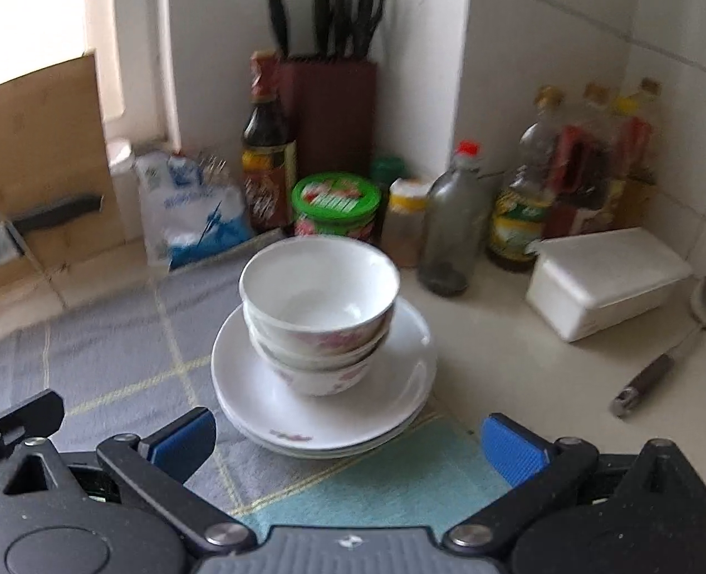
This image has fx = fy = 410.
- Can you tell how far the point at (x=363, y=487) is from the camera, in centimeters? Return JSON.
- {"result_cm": 28.1}
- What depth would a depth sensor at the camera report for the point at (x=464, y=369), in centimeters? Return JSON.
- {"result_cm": 38.0}
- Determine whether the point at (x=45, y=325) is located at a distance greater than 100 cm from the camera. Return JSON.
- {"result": false}
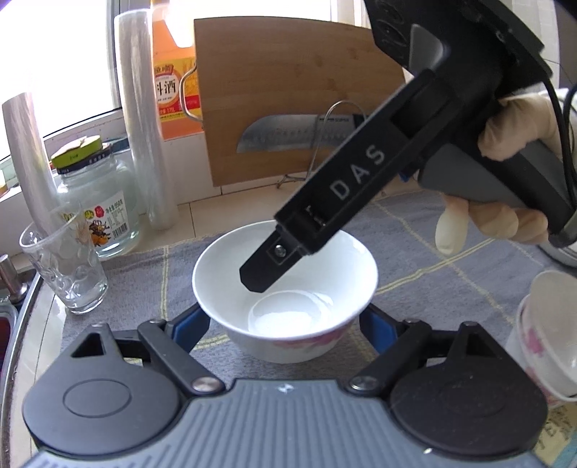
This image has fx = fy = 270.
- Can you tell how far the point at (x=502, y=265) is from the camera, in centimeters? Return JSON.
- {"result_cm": 25.6}
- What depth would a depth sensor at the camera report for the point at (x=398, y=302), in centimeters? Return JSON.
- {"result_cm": 22.8}
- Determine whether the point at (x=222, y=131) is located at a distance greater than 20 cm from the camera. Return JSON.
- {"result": true}
